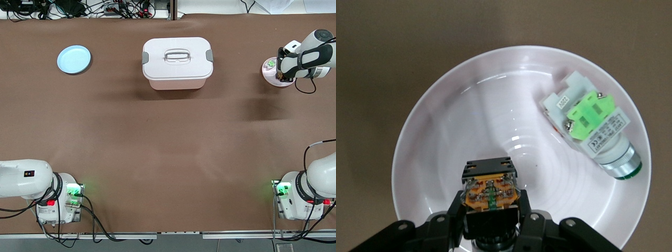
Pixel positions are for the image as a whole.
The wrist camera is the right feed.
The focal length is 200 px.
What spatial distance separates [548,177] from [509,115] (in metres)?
0.058

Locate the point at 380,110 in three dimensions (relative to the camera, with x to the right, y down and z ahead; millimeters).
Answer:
(-88, -11, 142)

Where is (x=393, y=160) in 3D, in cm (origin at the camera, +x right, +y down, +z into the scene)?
(-7.3, 2.2, 13.2)

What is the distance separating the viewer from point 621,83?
162mm

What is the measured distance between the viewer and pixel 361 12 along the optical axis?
0.134 m

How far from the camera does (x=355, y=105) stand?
0.459 feet

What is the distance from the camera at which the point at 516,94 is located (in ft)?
0.490

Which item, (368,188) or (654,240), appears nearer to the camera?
(368,188)

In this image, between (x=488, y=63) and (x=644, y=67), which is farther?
(x=644, y=67)

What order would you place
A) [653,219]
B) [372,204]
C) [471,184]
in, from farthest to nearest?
[653,219] > [372,204] > [471,184]

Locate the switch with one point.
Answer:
(489, 192)

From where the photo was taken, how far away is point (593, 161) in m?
0.163

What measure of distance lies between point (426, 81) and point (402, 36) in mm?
34

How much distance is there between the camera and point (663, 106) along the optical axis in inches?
6.64

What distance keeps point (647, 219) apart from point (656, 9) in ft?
0.578

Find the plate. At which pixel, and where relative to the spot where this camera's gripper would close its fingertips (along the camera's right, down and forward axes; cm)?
(441,131), offset (-3.5, -5.6, -1.9)

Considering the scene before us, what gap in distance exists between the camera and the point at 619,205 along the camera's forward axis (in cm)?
16.4

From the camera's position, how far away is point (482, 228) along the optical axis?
0.401ft
